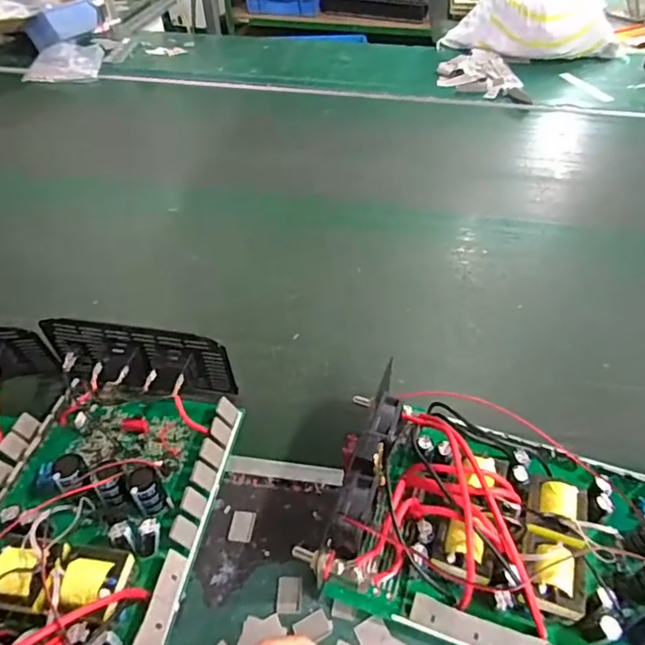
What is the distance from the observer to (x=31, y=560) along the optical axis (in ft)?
1.411

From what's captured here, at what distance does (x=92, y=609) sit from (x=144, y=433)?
15.2 cm

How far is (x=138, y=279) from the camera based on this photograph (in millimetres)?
743

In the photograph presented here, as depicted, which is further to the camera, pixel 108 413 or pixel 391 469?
pixel 108 413

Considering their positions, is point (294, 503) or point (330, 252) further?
point (330, 252)

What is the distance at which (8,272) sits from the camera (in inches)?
28.09

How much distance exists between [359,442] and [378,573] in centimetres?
9.6

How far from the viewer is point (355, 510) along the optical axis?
0.421 m

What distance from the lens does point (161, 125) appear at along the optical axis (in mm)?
1063

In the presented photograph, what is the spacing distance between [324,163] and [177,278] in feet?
1.438

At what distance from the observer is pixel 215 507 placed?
1.617ft

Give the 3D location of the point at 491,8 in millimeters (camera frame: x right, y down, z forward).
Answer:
(386, -715, 1105)

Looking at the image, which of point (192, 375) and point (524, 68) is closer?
point (192, 375)

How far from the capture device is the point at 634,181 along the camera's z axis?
0.903 meters

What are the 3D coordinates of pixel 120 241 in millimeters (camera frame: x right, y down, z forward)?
(-275, -116, 751)

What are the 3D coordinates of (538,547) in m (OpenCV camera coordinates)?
(0.169, 0.172, 0.422)

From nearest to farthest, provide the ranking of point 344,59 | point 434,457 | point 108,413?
point 434,457 → point 108,413 → point 344,59

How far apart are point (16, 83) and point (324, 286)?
87.8 centimetres

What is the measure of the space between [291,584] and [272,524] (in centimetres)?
5.1

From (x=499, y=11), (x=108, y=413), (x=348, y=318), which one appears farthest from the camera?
(x=499, y=11)

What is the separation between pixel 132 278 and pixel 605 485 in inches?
23.94

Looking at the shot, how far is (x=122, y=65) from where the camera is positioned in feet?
3.901

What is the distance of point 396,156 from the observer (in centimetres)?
100.8
